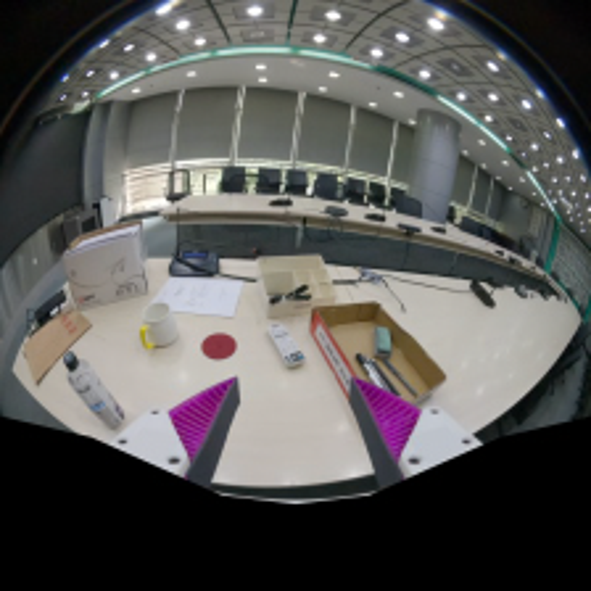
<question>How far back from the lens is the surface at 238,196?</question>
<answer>~2.38 metres</answer>
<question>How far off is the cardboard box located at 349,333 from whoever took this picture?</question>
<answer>~0.65 metres</answer>
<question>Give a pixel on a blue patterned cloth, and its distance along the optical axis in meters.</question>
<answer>not found</answer>
